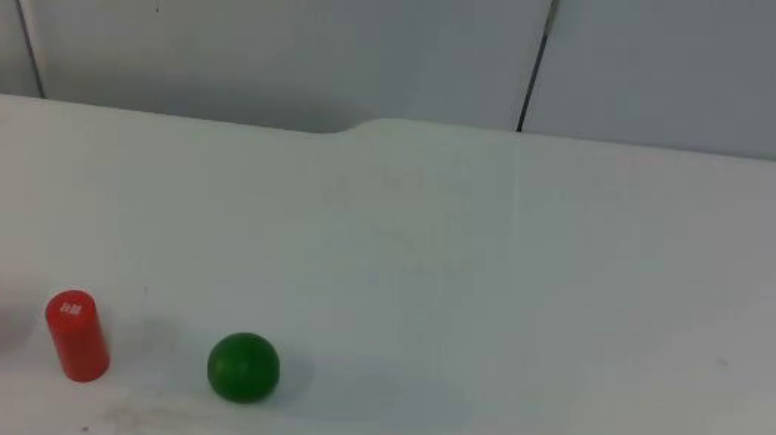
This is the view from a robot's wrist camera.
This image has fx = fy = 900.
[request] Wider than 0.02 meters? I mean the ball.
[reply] Yes.
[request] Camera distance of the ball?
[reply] 0.534 meters.
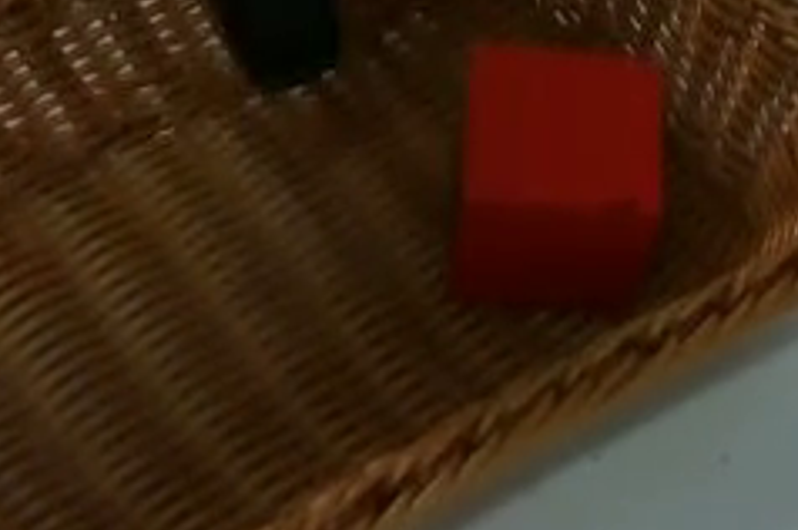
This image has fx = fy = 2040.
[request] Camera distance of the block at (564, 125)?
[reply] 0.509 meters.
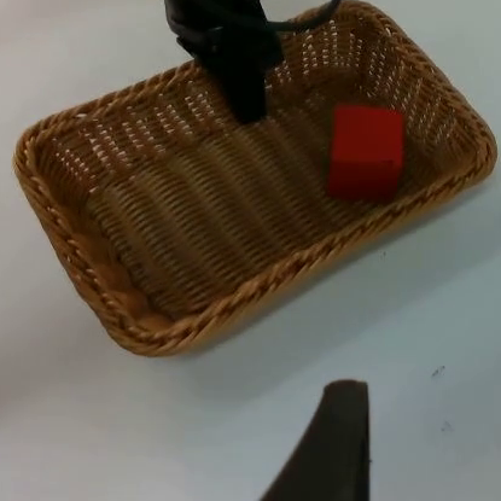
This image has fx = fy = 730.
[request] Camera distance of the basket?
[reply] 0.525 meters.
